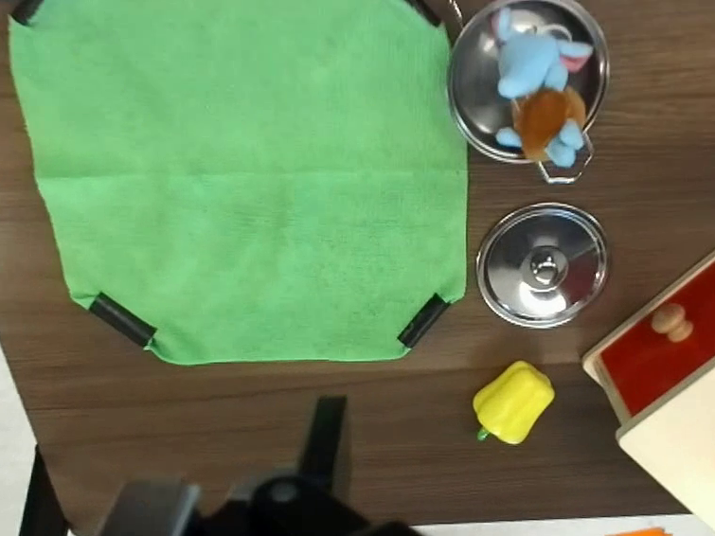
<question>For my lab report, what is the width of the yellow pepper? Spell it out.</question>
<answer>Five centimetres.</answer>
<question>Report the depth value at the metal lid. Spell it out.</question>
<answer>Fifty-one centimetres.</answer>
